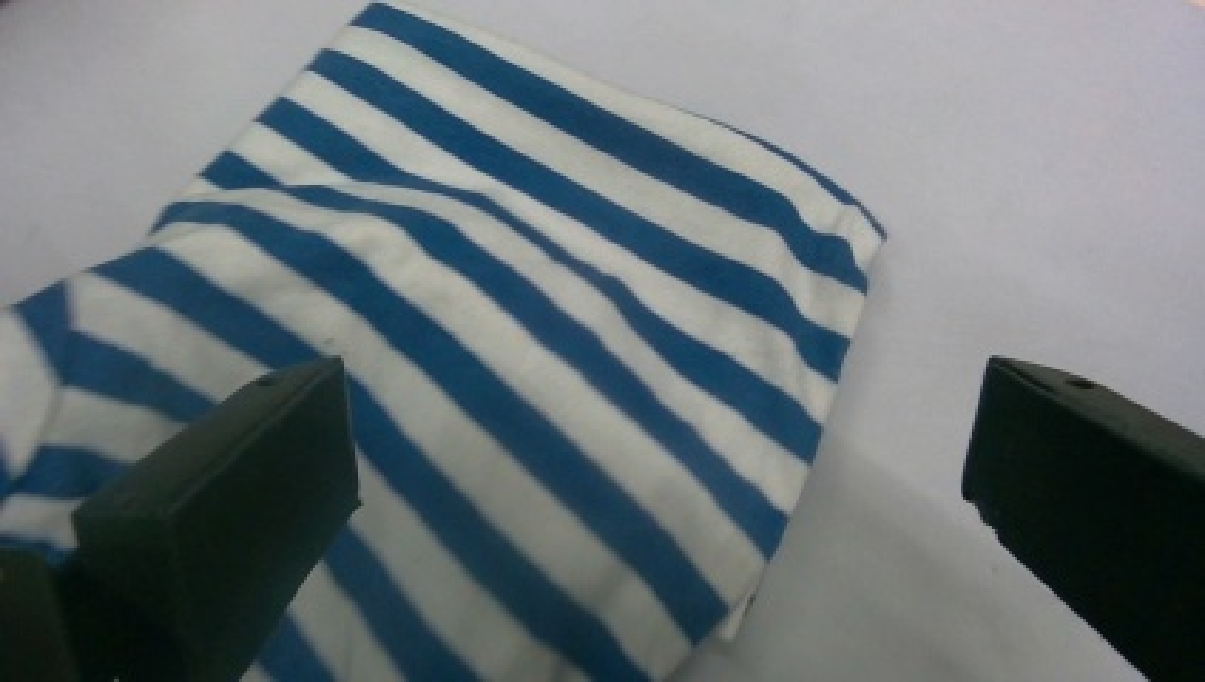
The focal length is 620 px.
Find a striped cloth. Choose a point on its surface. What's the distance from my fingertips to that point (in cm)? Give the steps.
Where the fingertips would meet: pixel (650, 376), depth ≈ 11.2 cm
Striped cloth: pixel (569, 328), depth ≈ 11.7 cm
Ahead = object depth - fingertip depth = 11.7 - 11.2 = 0.5 cm
Right of the fingertips ≈ -1.5 cm
Down from the fingertips ≈ -0.9 cm
Distance = sqrt(ahead^2 + right^2 + down^2) = sqrt(0.5^2 + (-1.5)^2 + (-0.9)^2) = 1.8 cm
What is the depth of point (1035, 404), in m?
0.079
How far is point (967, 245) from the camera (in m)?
0.142
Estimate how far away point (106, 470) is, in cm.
10.6
